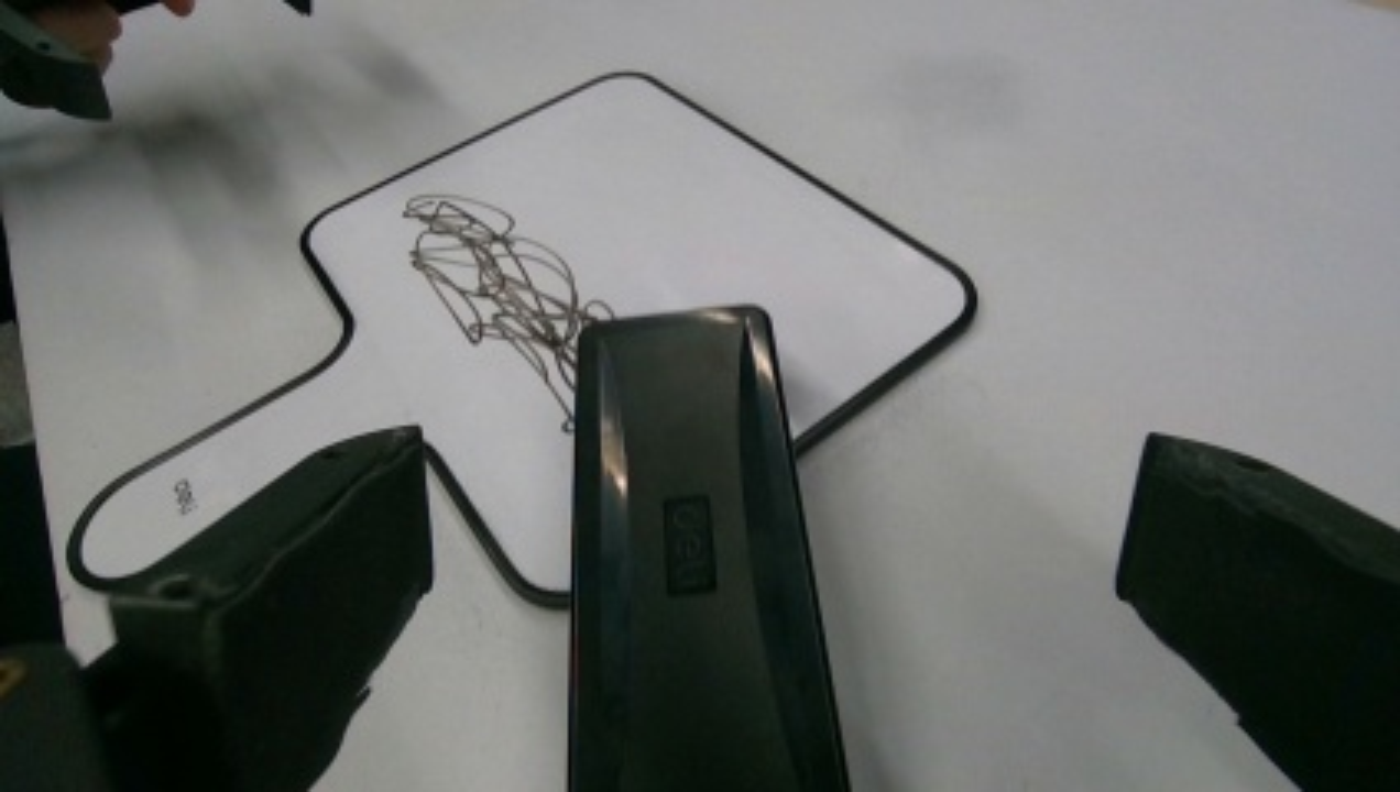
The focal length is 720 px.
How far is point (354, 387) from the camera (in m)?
0.223
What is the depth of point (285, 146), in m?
0.325
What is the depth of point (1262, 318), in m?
0.204
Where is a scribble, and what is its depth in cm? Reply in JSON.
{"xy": [496, 275], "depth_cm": 24.7}
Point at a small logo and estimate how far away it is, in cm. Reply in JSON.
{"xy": [688, 509], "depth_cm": 15.1}
